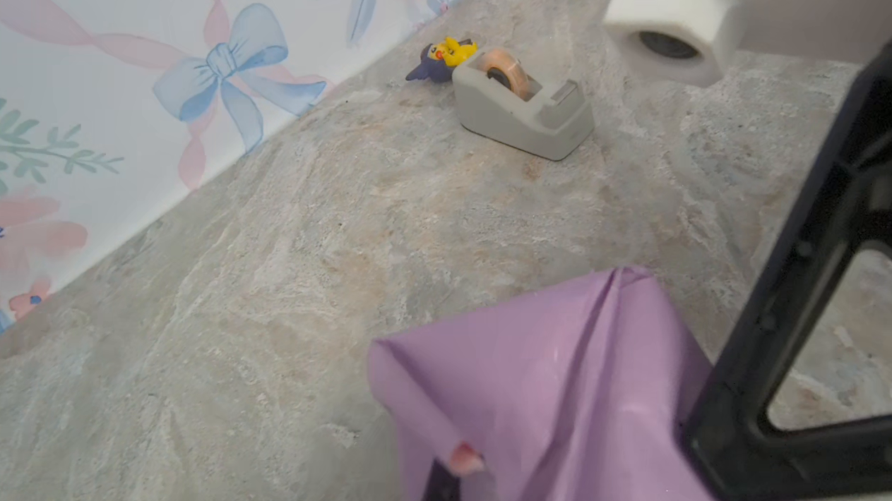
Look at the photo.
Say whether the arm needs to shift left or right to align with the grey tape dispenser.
Right
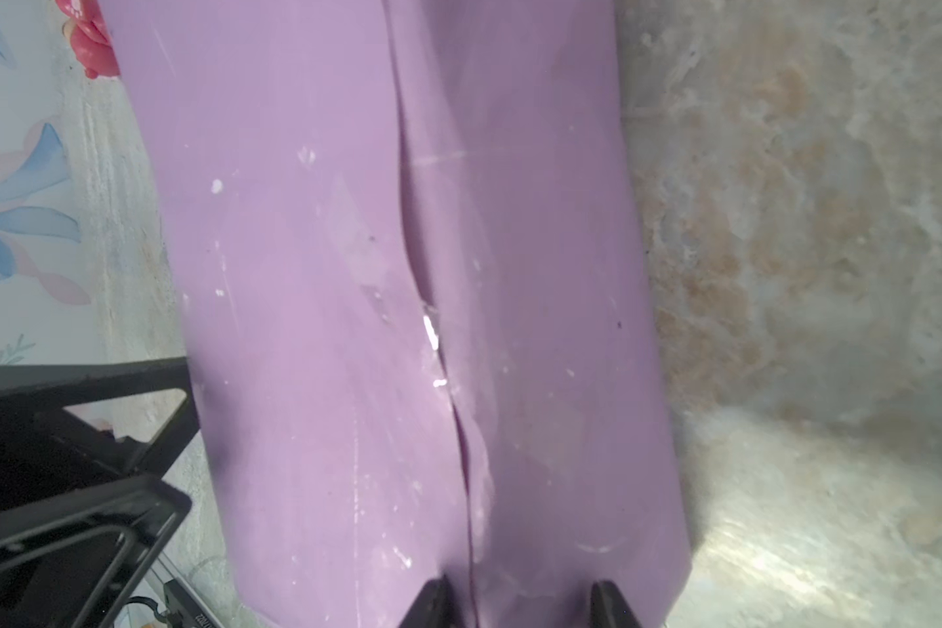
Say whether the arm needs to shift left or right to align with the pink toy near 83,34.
Left
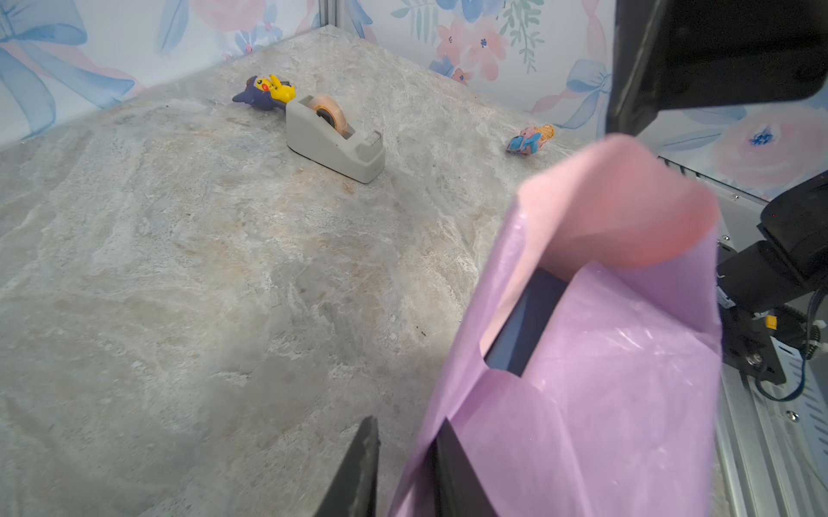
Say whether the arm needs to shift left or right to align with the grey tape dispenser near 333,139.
Left
